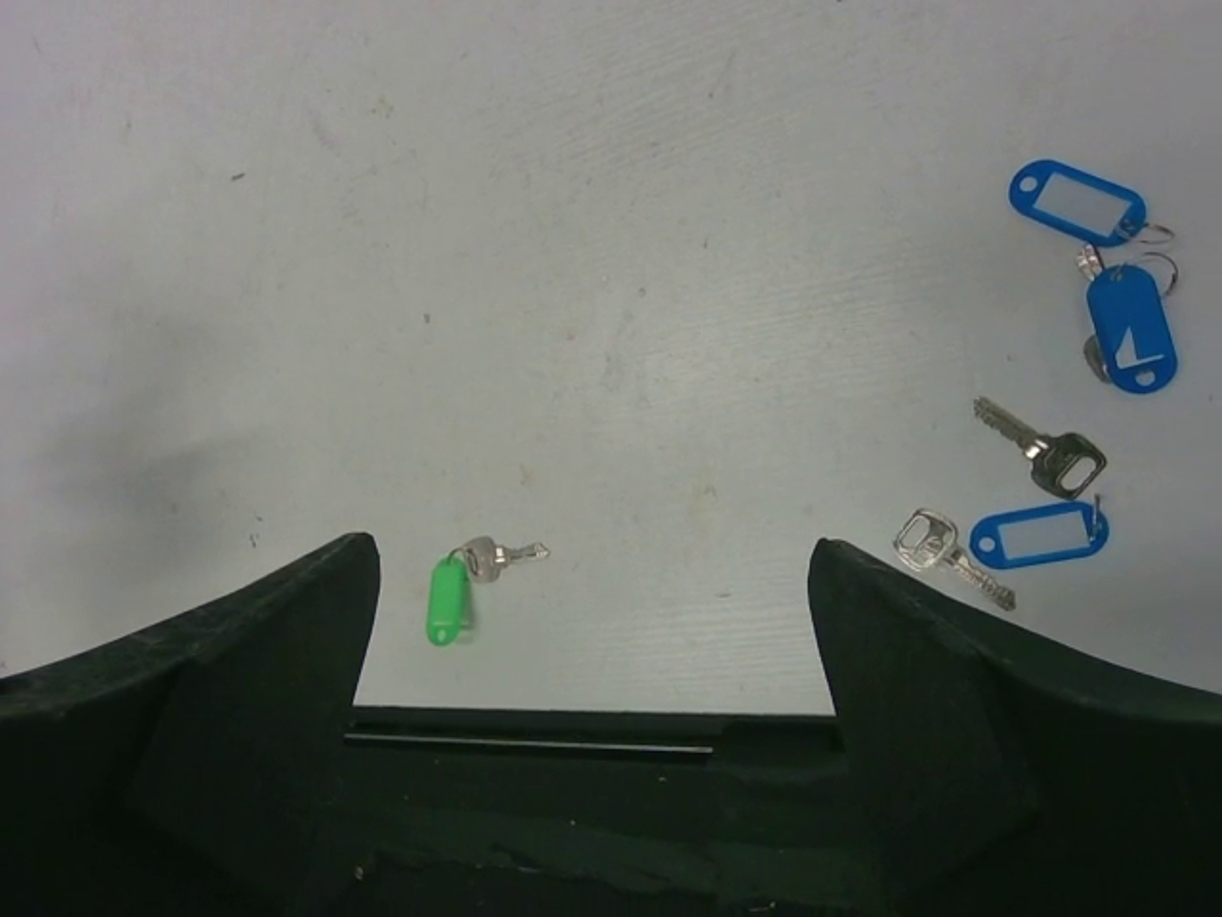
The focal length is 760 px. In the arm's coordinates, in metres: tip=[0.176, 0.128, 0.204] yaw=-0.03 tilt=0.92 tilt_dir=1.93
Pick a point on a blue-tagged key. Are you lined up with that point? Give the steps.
Blue-tagged key: pixel (1121, 297)
Going straight down, the gripper lands at: (806, 481)
Error right in the image ≈ 0.116 m
Error up in the image ≈ 0.074 m
Image right, in the arm's axes = (cos(yaw), sin(yaw)) = (cos(-0.03), sin(-0.03)) = (1.000, -0.030)
Image up, in the arm's axes = (-sin(yaw), cos(yaw)) = (0.030, 1.000)
Move = error right * image right + error up * image up = 0.116 * (1.000, -0.030) + 0.074 * (0.030, 1.000) = (0.118, 0.071) m
Target = tip + move = (0.176, 0.128) + (0.118, 0.071) = (0.294, 0.199) m
Distance to move = sqrt(0.118^2 + 0.071^2) = 0.138 m
Lined up (within 0.02 m)? 0.138 >= 0.02, so no
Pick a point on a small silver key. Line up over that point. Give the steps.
Small silver key: pixel (927, 543)
Going straight down, the gripper lands at: (806, 481)
Error right in the image ≈ 0.051 m
Error up in the image ≈ -0.024 m
Image right, in the arm's axes = (cos(yaw), sin(yaw)) = (cos(-0.03), sin(-0.03)) = (1.000, -0.030)
Image up, in the arm's axes = (-sin(yaw), cos(yaw)) = (0.030, 1.000)
Move = error right * image right + error up * image up = 0.051 * (1.000, -0.030) + (-0.024) * (0.030, 1.000) = (0.050, -0.026) m
Target = tip + move = (0.176, 0.128) + (0.050, -0.026) = (0.226, 0.102) m
Distance to move = sqrt(0.050^2 + (-0.026)^2) = 0.056 m
Lined up to begin with (within 0.02 m)? 0.056 >= 0.02, so no
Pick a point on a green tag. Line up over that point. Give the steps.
Green tag: pixel (451, 583)
Going straight down, the gripper lands at: (806, 481)
Error right in the image ≈ -0.190 m
Error up in the image ≈ -0.064 m
Image right, in the arm's axes = (cos(yaw), sin(yaw)) = (cos(-0.03), sin(-0.03)) = (1.000, -0.030)
Image up, in the arm's axes = (-sin(yaw), cos(yaw)) = (0.030, 1.000)
Move = error right * image right + error up * image up = -0.190 * (1.000, -0.030) + (-0.064) * (0.030, 1.000) = (-0.192, -0.058) m
Target = tip + move = (0.176, 0.128) + (-0.192, -0.058) = (-0.016, 0.070) m
Distance to move = sqrt((-0.192)^2 + (-0.058)^2) = 0.201 m
Lined up to begin with (within 0.02 m)? 0.201 >= 0.02, so no
